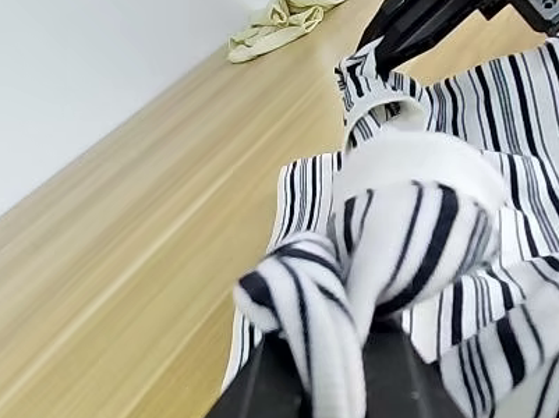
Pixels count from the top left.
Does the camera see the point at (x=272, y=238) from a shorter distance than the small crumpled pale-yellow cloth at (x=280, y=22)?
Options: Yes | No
Yes

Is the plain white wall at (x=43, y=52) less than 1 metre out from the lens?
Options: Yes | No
Yes

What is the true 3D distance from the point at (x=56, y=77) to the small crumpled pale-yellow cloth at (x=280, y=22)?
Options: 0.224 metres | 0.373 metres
0.373 metres

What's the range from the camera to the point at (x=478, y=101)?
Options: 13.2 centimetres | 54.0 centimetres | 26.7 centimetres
26.7 centimetres

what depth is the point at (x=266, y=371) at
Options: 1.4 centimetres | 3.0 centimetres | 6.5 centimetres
6.5 centimetres

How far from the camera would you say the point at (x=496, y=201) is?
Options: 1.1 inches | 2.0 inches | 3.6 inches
3.6 inches

